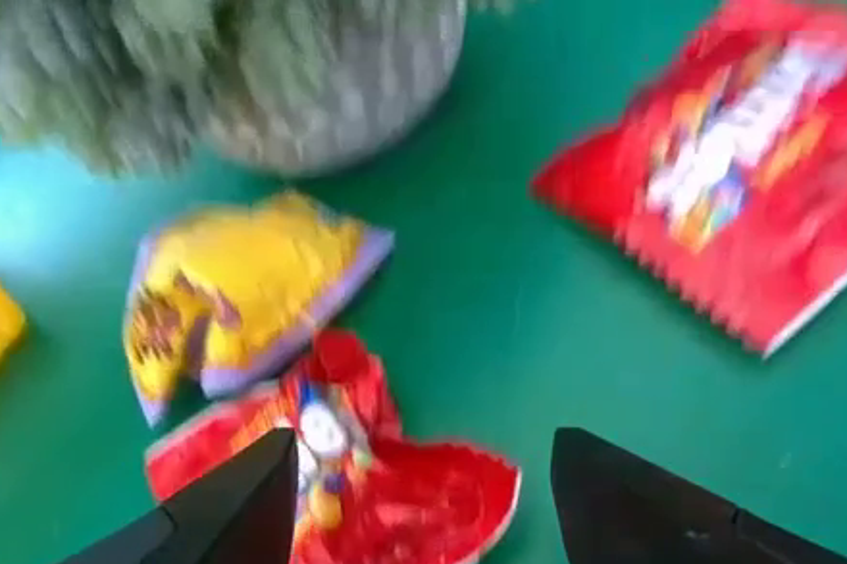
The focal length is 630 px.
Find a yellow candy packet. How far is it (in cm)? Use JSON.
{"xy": [249, 270], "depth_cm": 14.7}
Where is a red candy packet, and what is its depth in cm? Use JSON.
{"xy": [770, 164], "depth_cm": 14.2}
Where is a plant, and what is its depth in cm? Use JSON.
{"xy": [106, 76], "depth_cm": 12.3}
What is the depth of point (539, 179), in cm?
16.9
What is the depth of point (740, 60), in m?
0.16
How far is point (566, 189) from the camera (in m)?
0.16
